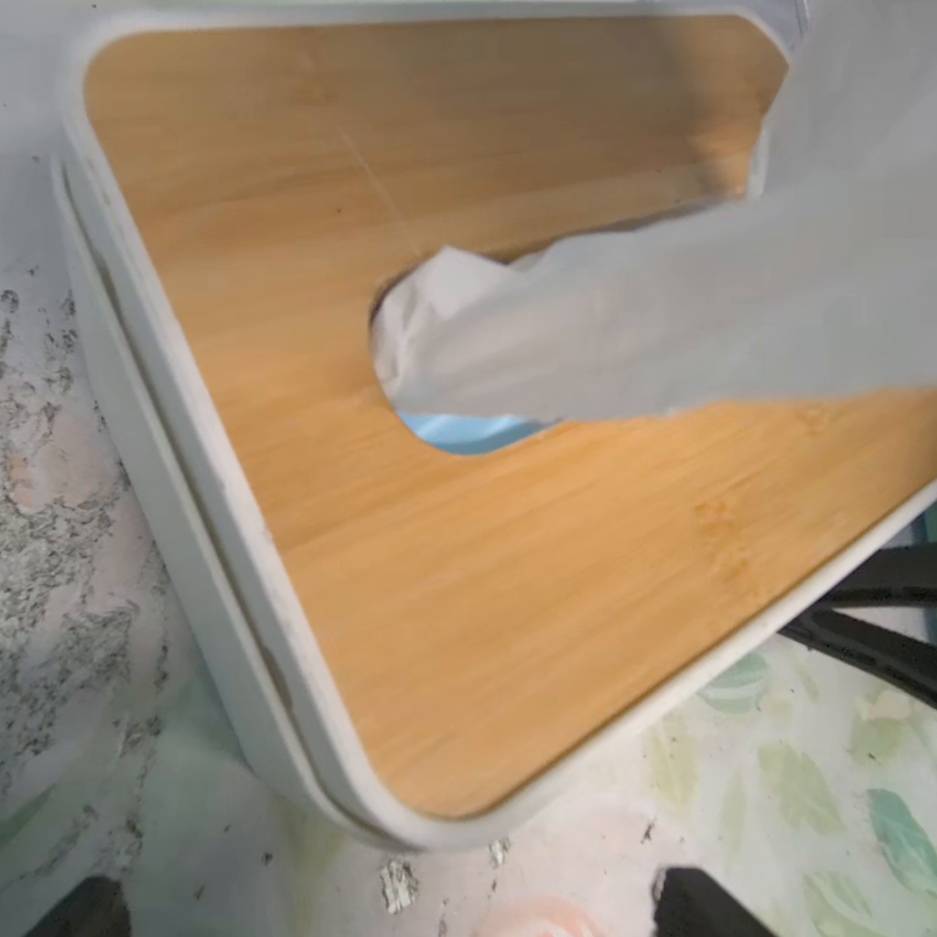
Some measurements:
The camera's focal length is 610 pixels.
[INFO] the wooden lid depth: 4 inches
